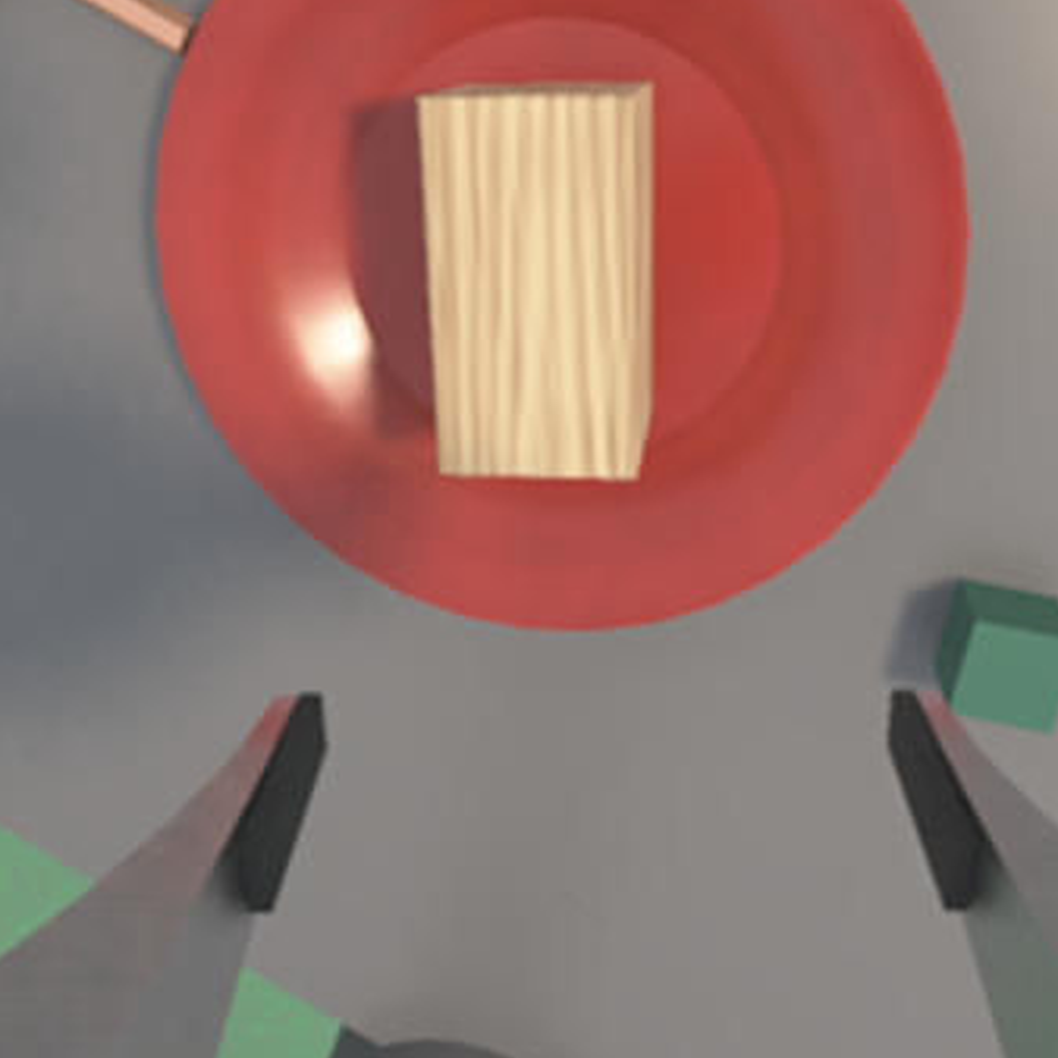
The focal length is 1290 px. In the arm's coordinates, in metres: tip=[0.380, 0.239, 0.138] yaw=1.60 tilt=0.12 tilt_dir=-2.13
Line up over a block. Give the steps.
Block: at (538, 277)
Going straight down, the gripper lands at: (675, 347)
Error right in the image ≈ -0.024 m
Error up in the image ≈ 0.026 m
Image right, in the arm's axes = (cos(yaw), sin(yaw)) = (cos(1.60), sin(1.60)) = (-0.029, 1.000)
Image up, in the arm's axes = (-sin(yaw), cos(yaw)) = (-1.000, -0.029)
Move = error right * image right + error up * image up = -0.024 * (-0.029, 1.000) + 0.026 * (-1.000, -0.029) = (-0.025, -0.025) m
New position = tip + move = (0.380, 0.239) + (-0.025, -0.025) = (0.355, 0.214) m
Distance to move = sqrt((-0.025)^2 + (-0.025)^2) = 0.035 m
Lined up before the move (within 0.02 m)? 0.035 >= 0.02, so no
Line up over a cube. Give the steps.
Cube: at (1006, 657)
Going straight down, the gripper lands at: (675, 347)
Error right in the image ≈ 0.075 m
Error up in the image ≈ -0.065 m
Image right, in the arm's axes = (cos(yaw), sin(yaw)) = (cos(1.60), sin(1.60)) = (-0.029, 1.000)
Image up, in the arm's axes = (-sin(yaw), cos(yaw)) = (-1.000, -0.029)
Move = error right * image right + error up * image up = 0.075 * (-0.029, 1.000) + (-0.065) * (-1.000, -0.029) = (0.063, 0.077) m
New position = tip + move = (0.380, 0.239) + (0.063, 0.077) = (0.443, 0.316) m
Distance to move = sqrt(0.063^2 + 0.077^2) = 0.099 m
Lined up before the move (within 0.02 m)? 0.099 >= 0.02, so no
